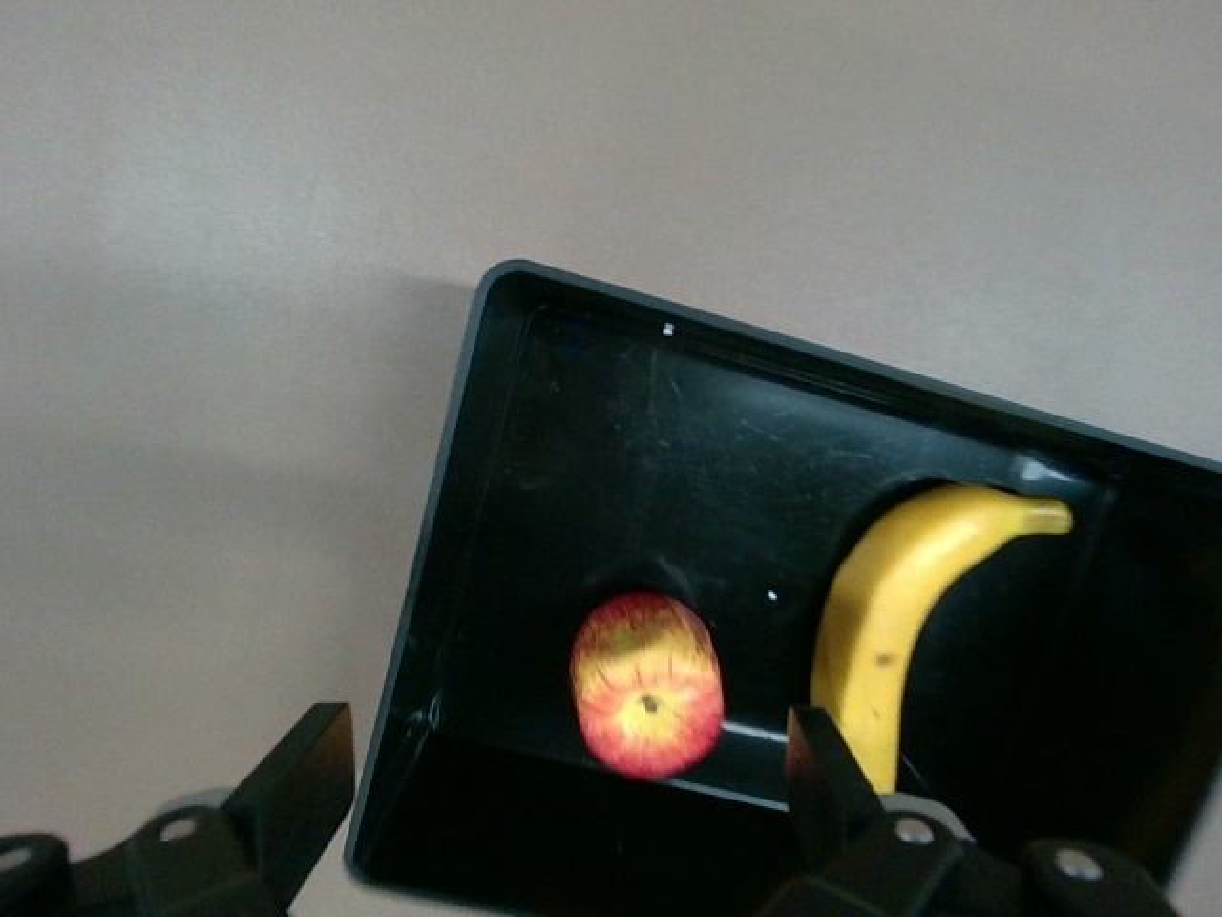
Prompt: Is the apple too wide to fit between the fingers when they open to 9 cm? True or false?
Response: False.

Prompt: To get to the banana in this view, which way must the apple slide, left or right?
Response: Right.

